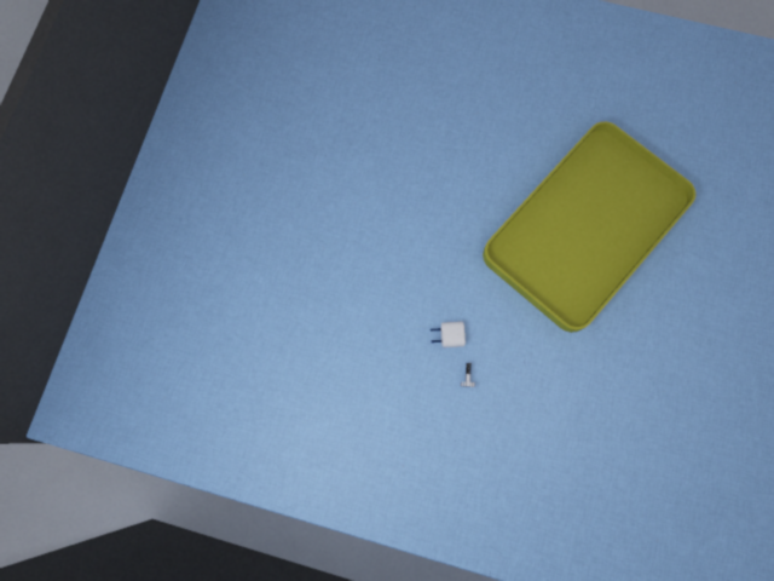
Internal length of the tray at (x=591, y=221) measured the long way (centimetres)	32.3 cm
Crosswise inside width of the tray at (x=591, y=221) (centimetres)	20.1 cm
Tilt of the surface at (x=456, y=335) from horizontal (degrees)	2 deg
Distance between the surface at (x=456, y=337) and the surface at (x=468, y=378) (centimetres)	6.8 cm
